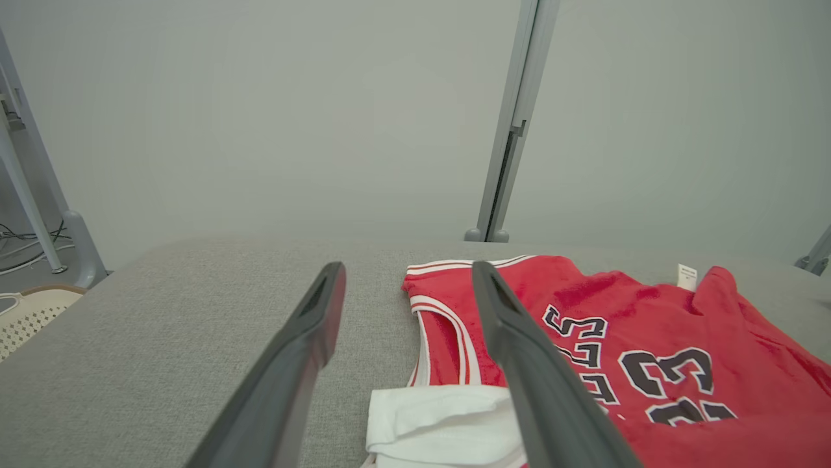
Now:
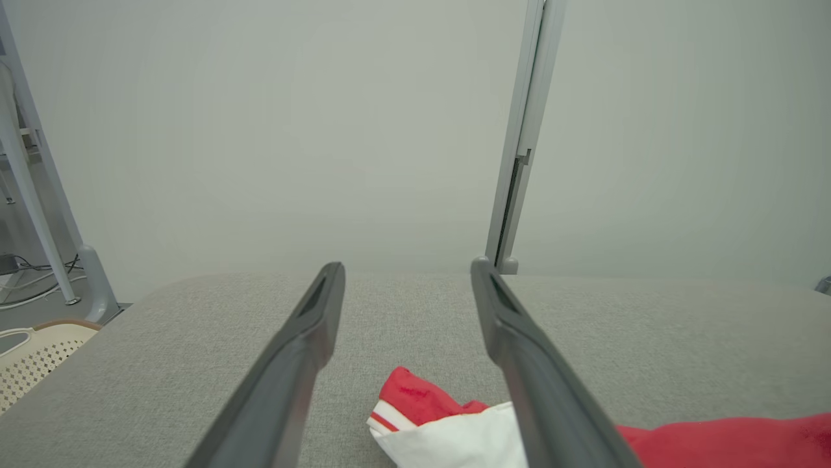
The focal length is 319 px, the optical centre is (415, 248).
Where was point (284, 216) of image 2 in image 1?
[276, 183]
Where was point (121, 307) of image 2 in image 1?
[107, 272]
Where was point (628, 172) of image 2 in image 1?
[621, 147]
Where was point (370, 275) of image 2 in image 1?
[364, 239]
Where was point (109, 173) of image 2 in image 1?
[94, 135]
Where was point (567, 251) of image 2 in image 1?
[557, 225]
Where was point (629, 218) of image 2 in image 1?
[619, 194]
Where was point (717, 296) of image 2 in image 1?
[699, 265]
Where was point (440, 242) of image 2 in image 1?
[433, 214]
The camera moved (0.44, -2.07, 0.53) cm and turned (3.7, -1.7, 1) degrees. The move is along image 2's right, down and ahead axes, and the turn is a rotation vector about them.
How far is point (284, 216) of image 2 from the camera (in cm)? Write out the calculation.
Same point in image 1: (276, 183)
Lens distortion: small
Without the rotation = (276, 183) rotated by (-3.7, 1.7, -1) degrees = (288, 207)
Parallax in y = 207 - 216 = -9 px, too small to triangulate
Estimated depth ≈ 74.1 cm
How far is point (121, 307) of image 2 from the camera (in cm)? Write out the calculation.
Same point in image 1: (107, 272)
Lens distortion: too large to triangulate
Estimated depth ≈ 82.6 cm
